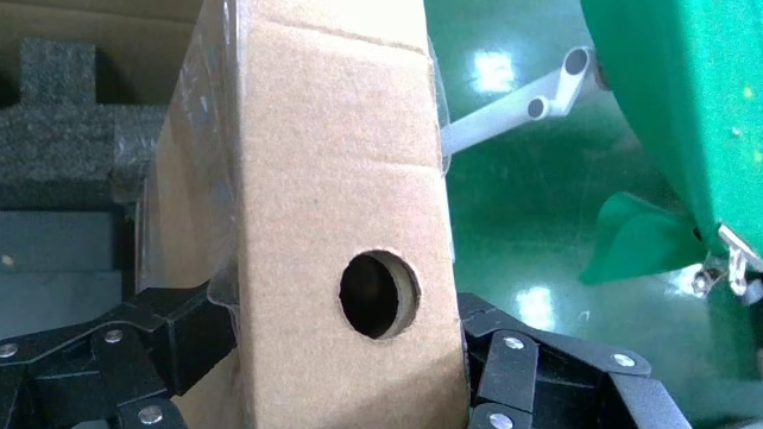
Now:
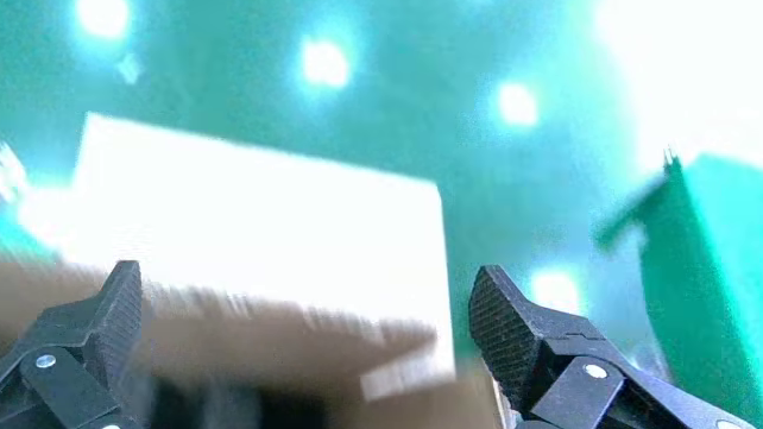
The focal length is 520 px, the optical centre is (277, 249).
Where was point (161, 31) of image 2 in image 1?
out of view
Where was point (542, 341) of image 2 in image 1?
on the gripper
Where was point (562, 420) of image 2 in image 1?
on the gripper
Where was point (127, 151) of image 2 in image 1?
out of view
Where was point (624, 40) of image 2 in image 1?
out of view
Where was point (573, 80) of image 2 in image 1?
out of view
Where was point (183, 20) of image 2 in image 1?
out of view
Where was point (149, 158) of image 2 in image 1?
out of view
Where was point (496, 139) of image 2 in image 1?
out of view
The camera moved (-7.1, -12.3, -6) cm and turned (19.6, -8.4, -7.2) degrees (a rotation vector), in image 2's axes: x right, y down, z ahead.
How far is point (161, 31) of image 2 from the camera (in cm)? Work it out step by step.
In image 1: out of view, so can't triangulate
Depth: about 56.4 cm
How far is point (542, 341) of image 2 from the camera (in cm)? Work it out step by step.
In image 1: it moves with the camera, so can't triangulate
Depth: about 11.3 cm
